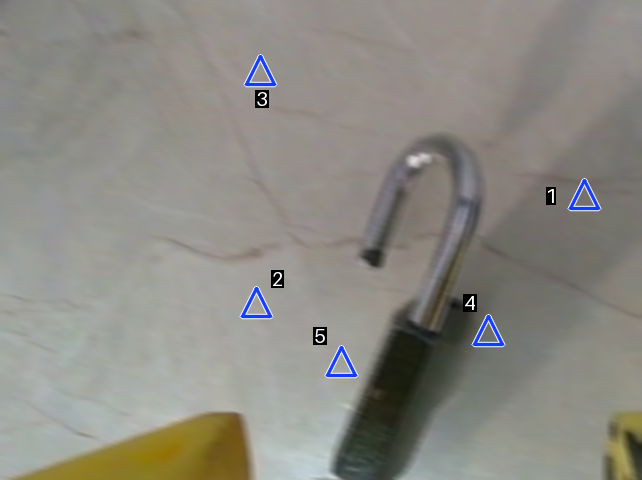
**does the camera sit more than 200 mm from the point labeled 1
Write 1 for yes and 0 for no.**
0

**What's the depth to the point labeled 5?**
About 154 mm.

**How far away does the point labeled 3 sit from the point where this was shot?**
About 151 mm.

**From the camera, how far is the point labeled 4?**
About 142 mm.

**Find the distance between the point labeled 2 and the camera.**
About 159 mm.

